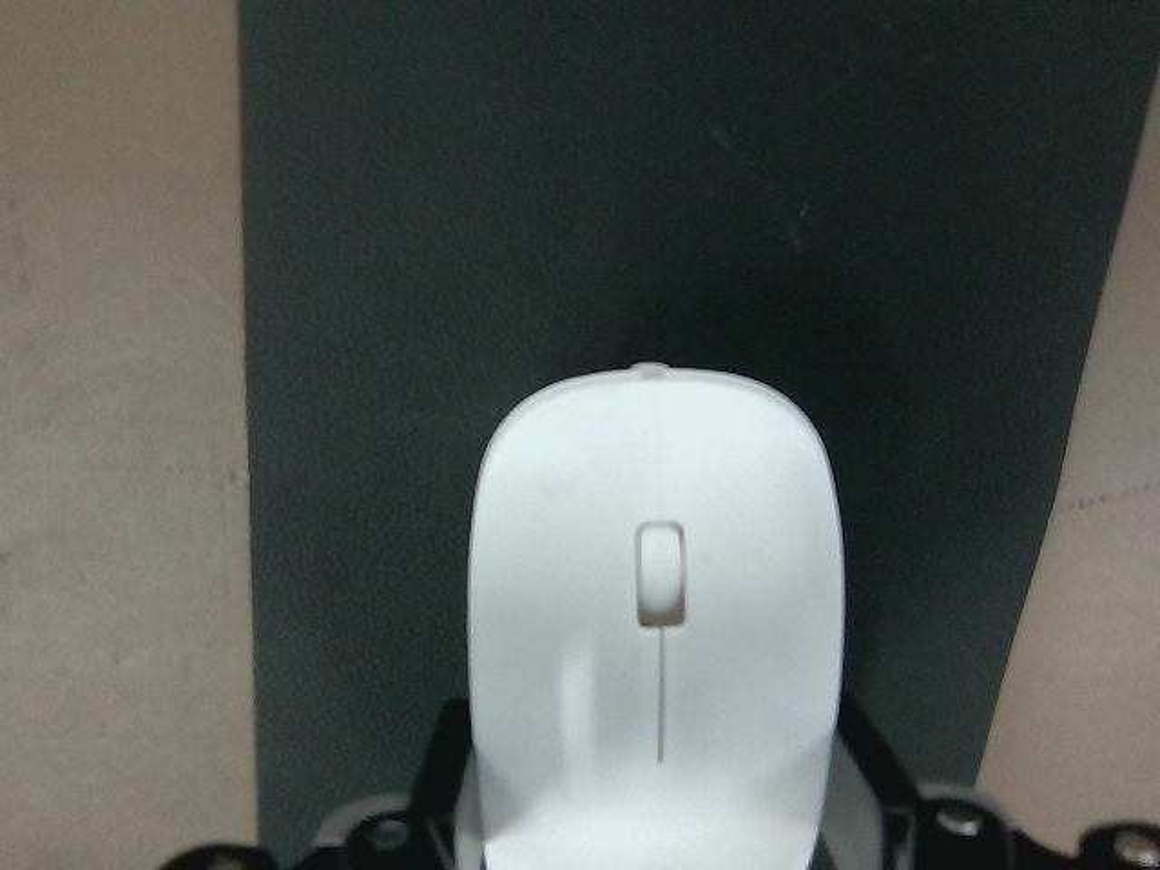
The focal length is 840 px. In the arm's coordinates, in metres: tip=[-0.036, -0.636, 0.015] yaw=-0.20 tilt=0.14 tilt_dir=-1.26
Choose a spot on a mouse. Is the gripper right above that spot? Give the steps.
Mouse: at (655, 560)
Going straight down, the gripper lands at: (645, 738)
Offset right in the image: about -0.001 m
Offset up in the image: about 0.043 m
Image right, in the arm's axes = (cos(yaw), sin(yaw)) = (cos(-0.20), sin(-0.20)) = (0.980, -0.199)
Image up, in the arm's axes = (-sin(yaw), cos(yaw)) = (0.199, 0.980)
Move = offset right * image right + offset up * image up = -0.001 * (0.980, -0.199) + 0.043 * (0.199, 0.980) = (0.008, 0.042) m
Target = tip + move = (-0.036, -0.636) + (0.008, 0.042) = (-0.028, -0.594) m
Length of the move = sqrt(0.008^2 + 0.042^2) = 0.043 m
Lined up (within 0.02 m)? 0.043 >= 0.02, so no
